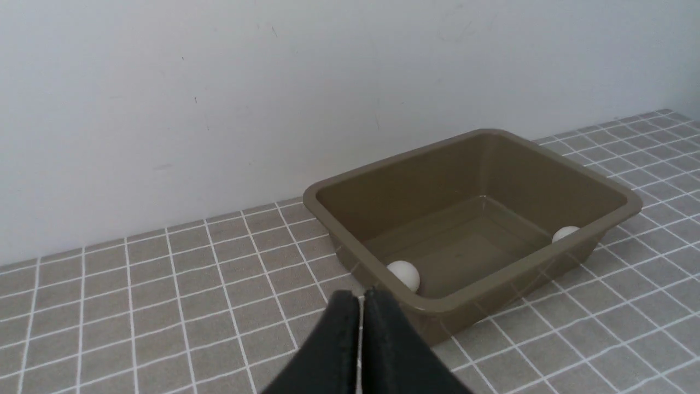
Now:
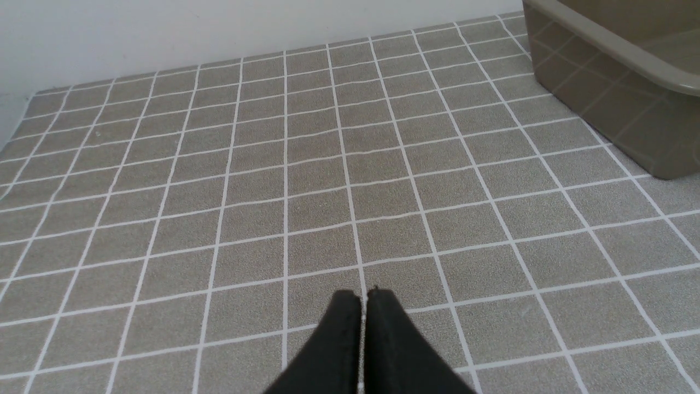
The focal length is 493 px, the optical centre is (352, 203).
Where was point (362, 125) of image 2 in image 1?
[201, 318]
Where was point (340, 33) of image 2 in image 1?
[176, 218]
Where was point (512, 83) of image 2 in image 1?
[321, 263]
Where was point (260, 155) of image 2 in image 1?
[108, 363]
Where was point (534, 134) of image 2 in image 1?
hidden
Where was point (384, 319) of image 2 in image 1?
on the gripper
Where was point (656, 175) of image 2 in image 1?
hidden
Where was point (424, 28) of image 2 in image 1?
[251, 209]
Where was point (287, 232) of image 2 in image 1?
out of view
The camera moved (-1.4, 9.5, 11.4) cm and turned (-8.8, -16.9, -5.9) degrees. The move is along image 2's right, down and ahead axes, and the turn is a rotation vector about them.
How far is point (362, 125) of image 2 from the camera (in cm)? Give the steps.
Match in image 1: (201, 318)
Lens distortion: small
Corrected for the turn = (201, 318) rotated by (8.8, 16.9, 5.9) degrees = (346, 229)
Parallax in y = 229 − 125 = 104 px
Pixels from centre = 229 − 203 = 26 px
Depth = (focal length × move down − pixels from centre × move ahead) / parallax = (493 × 9.5 − 26 × 11.4) / 104 = (4683.5 − 296.4) / 104 = 4387.1 / 104 = 42.2 cm
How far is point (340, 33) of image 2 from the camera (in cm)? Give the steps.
Match in image 1: (176, 218)
Lens distortion: small
Corrected for the turn = (176, 218) rotated by (8.8, 16.9, 5.9) degrees = (331, 133)
Parallax in y = 133 − 33 = 100 px
Pixels from centre = 133 − 203 = -70 px
Depth = (focal length × move down − pixels from centre × move ahead) / parallax = (493 × 9.5 − (-70) × 11.4) / 100 = (4683.5 − (-798)) / 100 = 5481.5 / 100 = 54.8 cm
